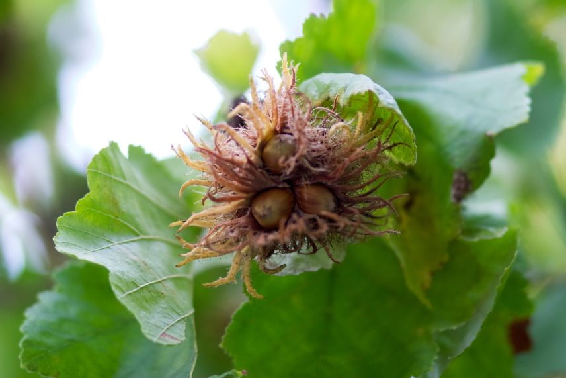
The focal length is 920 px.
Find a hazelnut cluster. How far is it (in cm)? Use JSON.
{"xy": [287, 180], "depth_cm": 25.9}
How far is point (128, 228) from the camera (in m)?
0.273
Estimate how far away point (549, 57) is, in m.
0.433
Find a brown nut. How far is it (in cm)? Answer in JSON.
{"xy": [272, 207], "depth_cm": 25.6}
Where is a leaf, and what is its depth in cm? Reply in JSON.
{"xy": [449, 157], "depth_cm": 29.2}
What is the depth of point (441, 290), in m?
0.298
